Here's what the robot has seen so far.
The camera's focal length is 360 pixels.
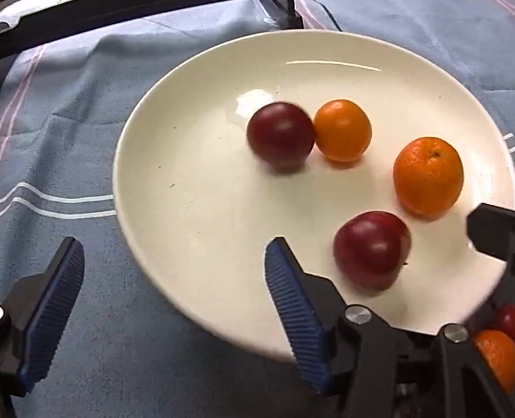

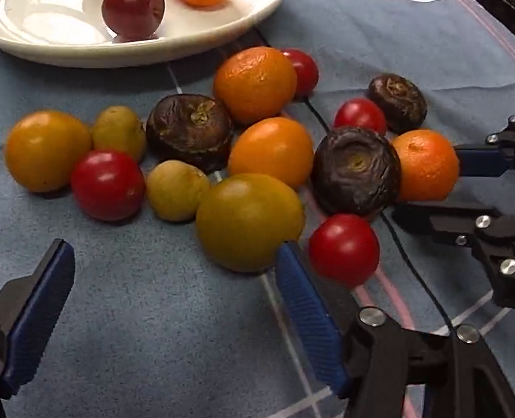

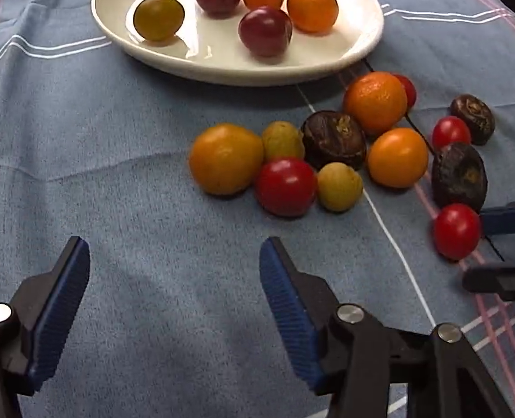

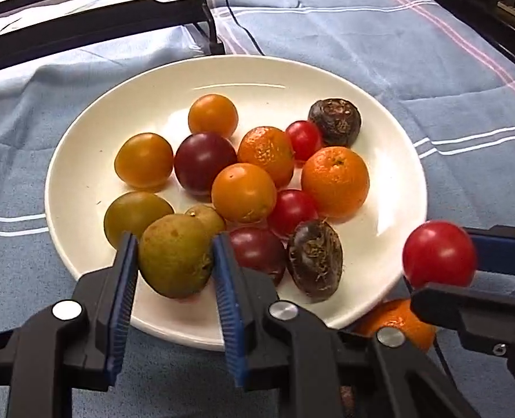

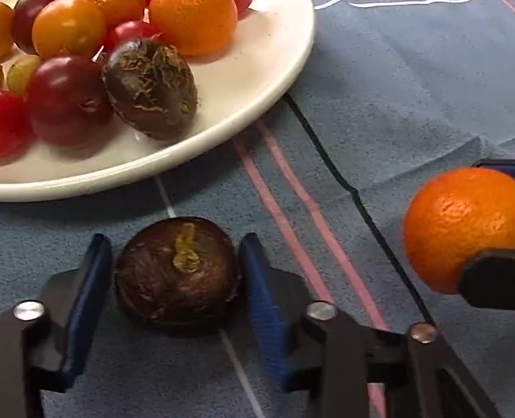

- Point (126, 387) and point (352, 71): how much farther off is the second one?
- About 8.6 centimetres.
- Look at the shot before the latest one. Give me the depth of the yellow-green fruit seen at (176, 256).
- About 10.6 centimetres.
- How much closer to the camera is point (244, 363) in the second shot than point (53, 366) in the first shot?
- 2.5 centimetres.
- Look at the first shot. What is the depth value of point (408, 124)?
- About 24.7 centimetres.
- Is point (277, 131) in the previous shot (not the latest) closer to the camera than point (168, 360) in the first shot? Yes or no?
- No.
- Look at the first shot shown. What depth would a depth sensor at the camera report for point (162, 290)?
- About 14.9 centimetres.
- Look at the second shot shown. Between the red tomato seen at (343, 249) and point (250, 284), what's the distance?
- About 4.0 centimetres.
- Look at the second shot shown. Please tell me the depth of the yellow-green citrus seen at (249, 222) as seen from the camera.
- About 12.6 centimetres.
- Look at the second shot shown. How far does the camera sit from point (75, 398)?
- About 10.6 centimetres.
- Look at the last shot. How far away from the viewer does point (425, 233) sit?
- About 9.1 centimetres.
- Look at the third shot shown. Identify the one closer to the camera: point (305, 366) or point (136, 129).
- Point (305, 366).
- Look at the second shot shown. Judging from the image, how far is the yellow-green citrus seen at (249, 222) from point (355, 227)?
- About 4.5 centimetres.
